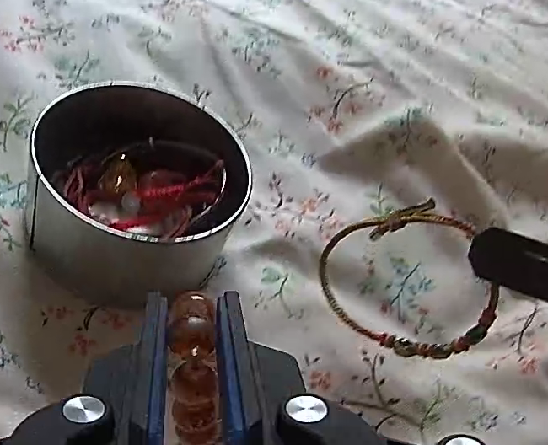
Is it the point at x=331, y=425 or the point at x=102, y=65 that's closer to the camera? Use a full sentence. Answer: Comparing how far the point at x=331, y=425 and the point at x=102, y=65 are from the camera, the nearer is the point at x=331, y=425.
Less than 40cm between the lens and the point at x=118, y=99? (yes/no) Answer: Yes
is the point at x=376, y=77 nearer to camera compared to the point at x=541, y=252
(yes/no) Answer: No
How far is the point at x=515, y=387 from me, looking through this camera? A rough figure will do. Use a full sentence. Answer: The photo places the point at x=515, y=387 at a depth of 24cm.
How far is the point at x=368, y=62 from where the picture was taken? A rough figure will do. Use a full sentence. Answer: In camera coordinates, the point at x=368, y=62 has a depth of 36cm.
